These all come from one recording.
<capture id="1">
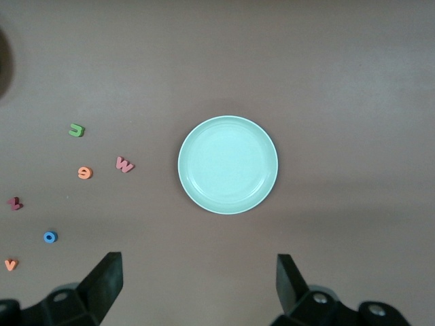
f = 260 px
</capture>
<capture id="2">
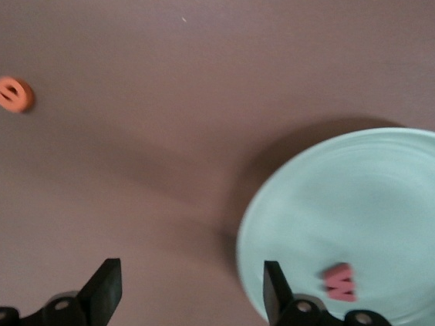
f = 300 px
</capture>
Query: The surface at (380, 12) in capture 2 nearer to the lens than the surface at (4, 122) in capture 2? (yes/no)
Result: Yes
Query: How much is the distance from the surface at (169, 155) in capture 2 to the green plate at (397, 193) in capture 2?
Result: That's roughly 178 mm.
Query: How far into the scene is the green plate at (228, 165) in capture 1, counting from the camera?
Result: Its depth is about 544 mm.
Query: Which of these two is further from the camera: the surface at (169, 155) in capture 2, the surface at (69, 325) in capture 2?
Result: The surface at (169, 155) in capture 2 is the farther one.
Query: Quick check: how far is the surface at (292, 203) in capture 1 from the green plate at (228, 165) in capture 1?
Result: Close to 159 mm.
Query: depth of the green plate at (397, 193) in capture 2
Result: 227 mm from the camera.
